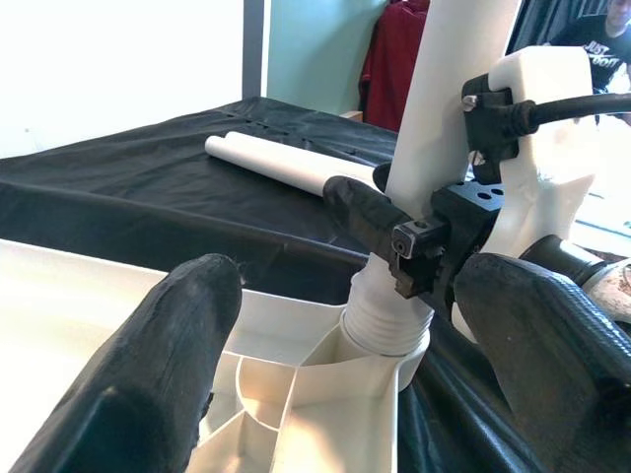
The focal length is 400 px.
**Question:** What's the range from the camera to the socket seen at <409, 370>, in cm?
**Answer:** 23.2 cm

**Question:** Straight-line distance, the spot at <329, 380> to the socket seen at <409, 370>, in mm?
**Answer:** 50 mm

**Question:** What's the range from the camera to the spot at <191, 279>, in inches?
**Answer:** 3.2 in

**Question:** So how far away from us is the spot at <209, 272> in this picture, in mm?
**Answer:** 86 mm

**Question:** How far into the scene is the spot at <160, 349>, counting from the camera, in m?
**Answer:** 0.063 m

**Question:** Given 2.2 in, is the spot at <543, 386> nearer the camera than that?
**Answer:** no

